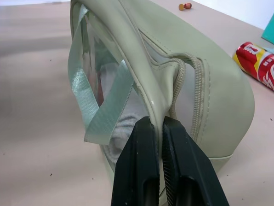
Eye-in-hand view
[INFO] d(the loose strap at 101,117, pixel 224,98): 8.6 cm
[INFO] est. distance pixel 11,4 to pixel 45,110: 59.9 cm
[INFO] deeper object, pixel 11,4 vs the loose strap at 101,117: Pixel 11,4
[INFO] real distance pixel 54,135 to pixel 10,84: 15.7 cm
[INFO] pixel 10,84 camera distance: 32.7 cm
